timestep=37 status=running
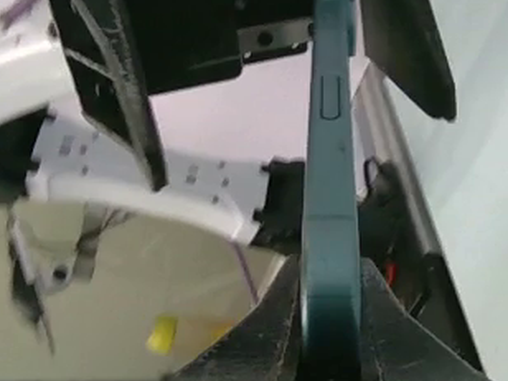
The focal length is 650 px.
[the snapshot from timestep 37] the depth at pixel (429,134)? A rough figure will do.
Looks like 631 millimetres.

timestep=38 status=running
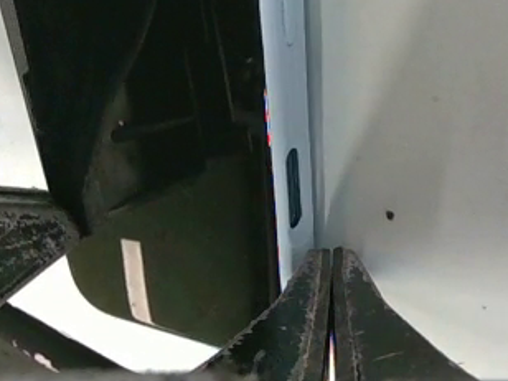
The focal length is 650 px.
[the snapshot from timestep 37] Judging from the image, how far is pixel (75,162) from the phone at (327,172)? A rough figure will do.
That's roughly 460 millimetres.

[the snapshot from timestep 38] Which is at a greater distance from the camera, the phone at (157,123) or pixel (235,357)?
The phone at (157,123), by depth.

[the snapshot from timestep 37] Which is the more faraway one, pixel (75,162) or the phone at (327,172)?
Pixel (75,162) is farther.

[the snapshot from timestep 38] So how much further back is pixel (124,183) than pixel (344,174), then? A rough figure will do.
Pixel (124,183) sits 31 millimetres further back.

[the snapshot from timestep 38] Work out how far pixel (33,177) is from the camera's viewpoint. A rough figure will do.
Estimated at 222 millimetres.

